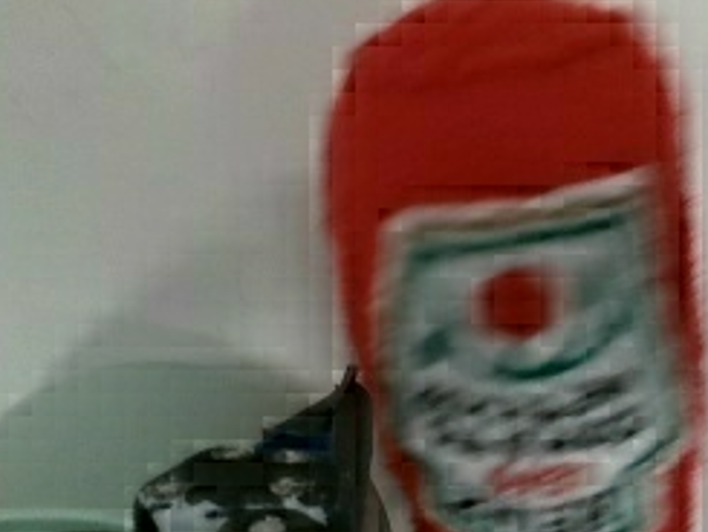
Input: Find the ketchup. Give the pixel, then the depth in cm.
Output: x=515, y=310, 15 centimetres
Input: How far into the scene is pixel x=157, y=420, counting from the camera? Roughly is fine.
Output: 18 centimetres
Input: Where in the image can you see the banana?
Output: Not visible
